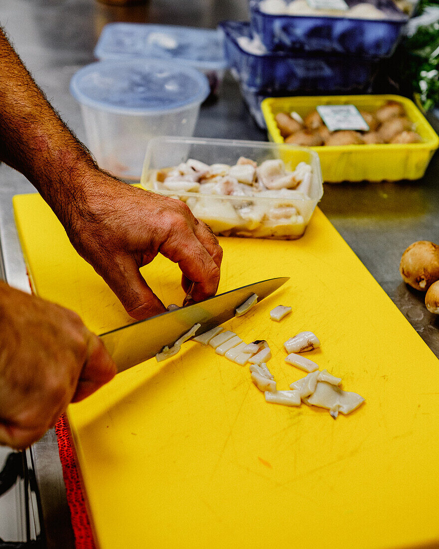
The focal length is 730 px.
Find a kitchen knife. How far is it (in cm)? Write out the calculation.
Location: (178, 324)
Opposite edges: (109, 352), (289, 278)
Size in pixels = √((289 − 109)² + (352 − 278)²) = 195 px
True size ≈ 16.5 cm
Distance from the camera = focal length × true size / size in pixels = 730 × 16.5 / 195 = 61.8 cm
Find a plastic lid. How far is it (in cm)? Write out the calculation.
Location: (138, 86)
Opposite edges: (70, 86), (208, 87)
Size in pixels = √((208 − 70)² + (87 − 86)²) = 138 px
True size ≈ 17.1 cm
Distance from the camera = focal length × true size / size in pixels = 730 × 17.1 / 138 = 90.5 cm
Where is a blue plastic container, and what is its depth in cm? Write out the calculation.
Location: (294, 68)
Opposite edges: (226, 55), (369, 82)
Size in pixels = √((369 − 226)² + (82 − 55)²) = 146 px
True size ≈ 19.0 cm
Distance from the camera = focal length × true size / size in pixels = 730 × 19.0 / 146 = 95.0 cm
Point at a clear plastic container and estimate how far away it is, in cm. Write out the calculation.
Location: (237, 206)
Opposite edges: (145, 158), (313, 209)
Size in pixels = √((313 − 145)² + (209 − 158)²) = 176 px
True size ≈ 18.1 cm
Distance from the camera = focal length × true size / size in pixels = 730 × 18.1 / 176 = 75.1 cm
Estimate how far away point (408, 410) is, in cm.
62.6
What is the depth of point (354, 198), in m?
0.885
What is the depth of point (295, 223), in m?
0.750
